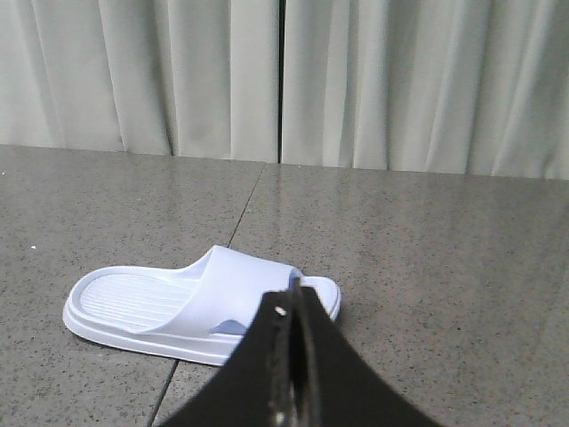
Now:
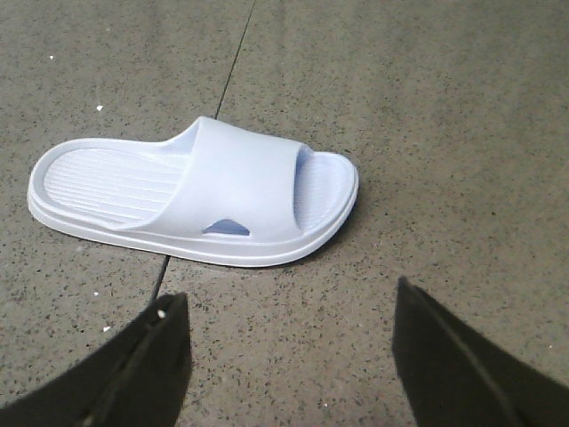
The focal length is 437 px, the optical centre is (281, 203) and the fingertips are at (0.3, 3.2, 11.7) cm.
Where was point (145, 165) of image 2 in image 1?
[163, 287]
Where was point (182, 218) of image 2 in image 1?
[195, 317]
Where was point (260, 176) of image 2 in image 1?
[260, 286]
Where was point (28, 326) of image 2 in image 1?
[49, 416]
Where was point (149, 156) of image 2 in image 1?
[168, 280]
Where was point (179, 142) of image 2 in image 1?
[193, 269]
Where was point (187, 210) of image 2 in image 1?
[199, 310]
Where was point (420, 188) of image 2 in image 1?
[395, 309]
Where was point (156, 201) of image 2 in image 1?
[171, 312]
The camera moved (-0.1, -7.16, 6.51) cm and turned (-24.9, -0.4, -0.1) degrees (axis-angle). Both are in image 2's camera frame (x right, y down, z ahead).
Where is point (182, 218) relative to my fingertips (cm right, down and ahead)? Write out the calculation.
Match in image 1: (195, 317)
Lens distortion: small
Corrected for the turn = (195, 317) rotated by (24.9, 0.4, 0.1) degrees = (200, 124)
Disparity in y = 124 − 218 = -94 px
Pixels from centre = 124 − 203 = -79 px
Depth = (focal length × move down − pixels from centre × move ahead) ÷ disparity = (437 × (-7.16) − (-79) × 6.51) ÷ (-94) = (-3128.92 − (-514.29)) ÷ (-94) = -2614.63 ÷ (-94) = 27.8 cm
Right of the camera = (x − centre x) × depth ÷ focal length = (182 − 281) × 27.8 ÷ 437 = -6.3 cm
Down from the camera = (y − centre y) × depth ÷ focal length = (218 − 203) × 27.8 ÷ 437 = 1.0 cm
From the fingertips = (right, down, depth) − fingertips = (-6.3, 1.0, 27.8) − (0.3, 3.2, 11.7) = (-6.6, -2.2, 16.1) cm
Between the fingers? no
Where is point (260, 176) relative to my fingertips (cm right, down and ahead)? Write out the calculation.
Match in image 1: (260, 286)
Lens distortion: small
Corrected for the turn = (260, 286) rotated by (24.9, 0.4, 0.1) degrees = (263, 93)
Disparity in y = 93 − 176 = -83 px
Pixels from centre = 93 − 203 = -110 px
Depth = (focal length × move down − pixels from centre × move ahead) ÷ disparity = (437 × (-7.16) − (-110) × 6.51) ÷ (-83) = (-3128.92 − (-716.1)) ÷ (-83) = -2412.82 ÷ (-83) = 29.1 cm
Right of the camera = (x − centre x) × depth ÷ focal length = (260 − 281) × 29.1 ÷ 437 = -1.4 cm
Down from the camera = (y − centre y) × depth ÷ focal length = (176 − 203) × 29.1 ÷ 437 = -1.8 cm
From the fingertips = (right, down, depth) − fingertips = (-1.4, -1.8, 29.1) − (0.3, 3.2, 11.7) = (-1.7, -5.0, 17.4) cm
Between the fingers? no
